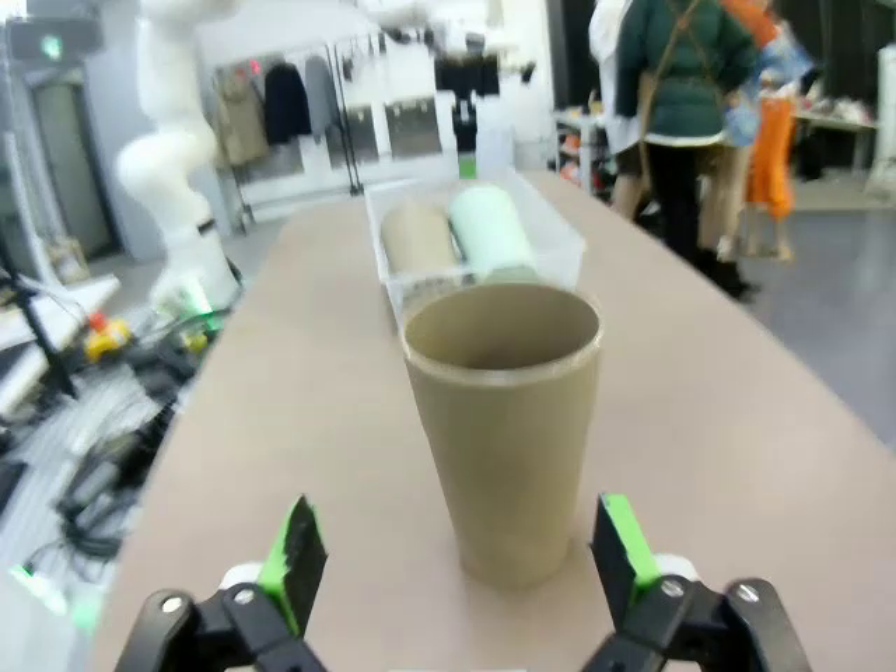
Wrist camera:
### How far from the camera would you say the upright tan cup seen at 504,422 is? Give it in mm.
185

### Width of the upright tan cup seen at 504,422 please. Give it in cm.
7.1

